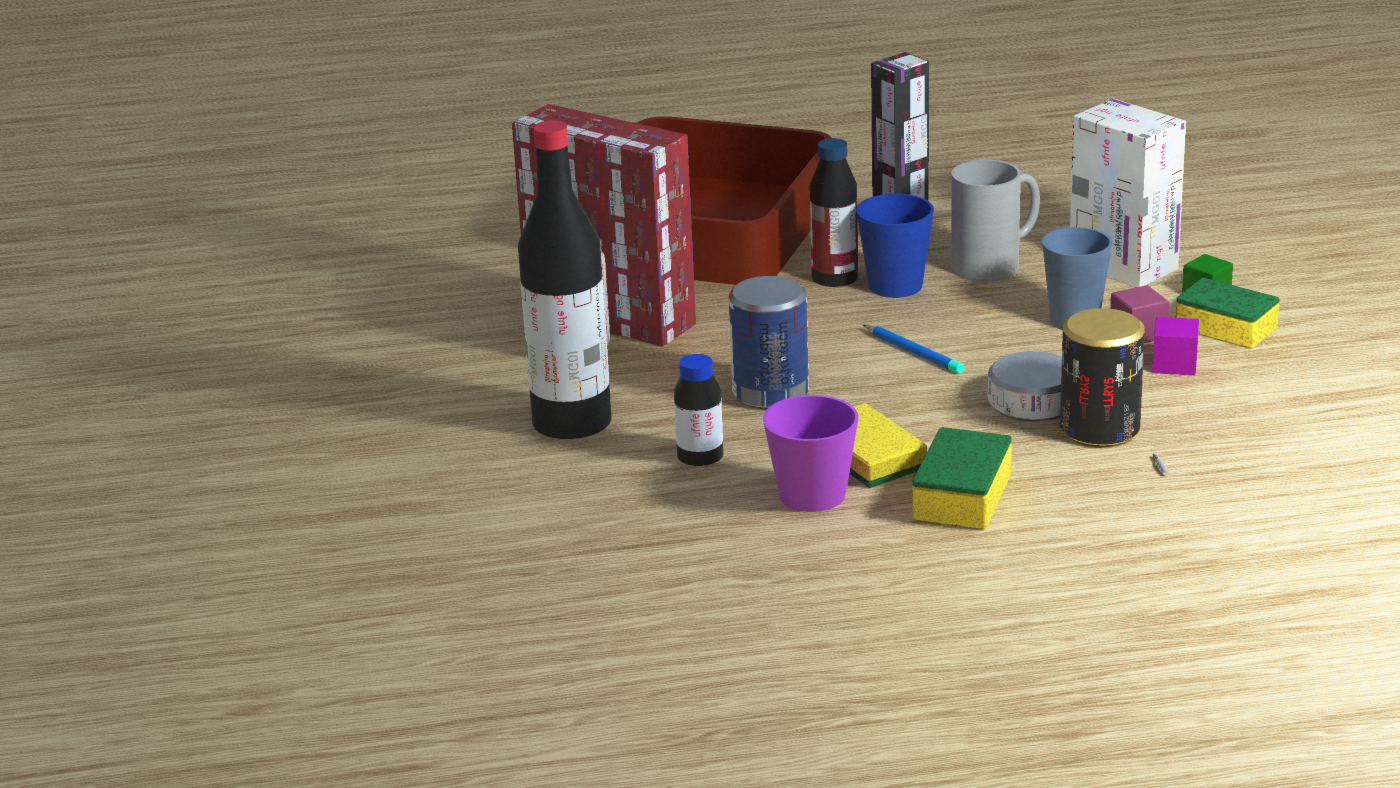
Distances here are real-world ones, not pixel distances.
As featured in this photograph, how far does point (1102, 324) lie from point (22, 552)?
3.253ft

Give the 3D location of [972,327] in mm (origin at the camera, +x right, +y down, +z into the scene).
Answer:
(276, -67, 2568)

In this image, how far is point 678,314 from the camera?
2.567 meters

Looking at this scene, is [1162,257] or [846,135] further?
[846,135]

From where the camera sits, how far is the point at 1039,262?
2697 mm

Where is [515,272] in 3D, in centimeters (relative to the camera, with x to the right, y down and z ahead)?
(-19.8, -13.1, 272.9)

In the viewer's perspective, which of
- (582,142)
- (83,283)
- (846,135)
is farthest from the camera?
(846,135)

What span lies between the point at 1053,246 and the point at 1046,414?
24.4 centimetres

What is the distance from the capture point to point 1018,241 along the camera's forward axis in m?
2.665

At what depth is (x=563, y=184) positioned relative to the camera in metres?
2.301

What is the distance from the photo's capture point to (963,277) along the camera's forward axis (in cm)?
266.9

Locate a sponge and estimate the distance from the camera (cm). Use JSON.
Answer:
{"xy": [883, 449], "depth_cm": 230.1}

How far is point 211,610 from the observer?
7.070 feet

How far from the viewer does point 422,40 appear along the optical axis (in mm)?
3387

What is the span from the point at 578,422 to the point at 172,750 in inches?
22.26

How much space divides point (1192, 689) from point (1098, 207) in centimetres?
76.8

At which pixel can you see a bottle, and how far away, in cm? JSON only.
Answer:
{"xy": [563, 300], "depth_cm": 232.8}

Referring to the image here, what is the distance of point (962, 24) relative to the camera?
3.355 m

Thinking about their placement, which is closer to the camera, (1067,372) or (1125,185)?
(1067,372)
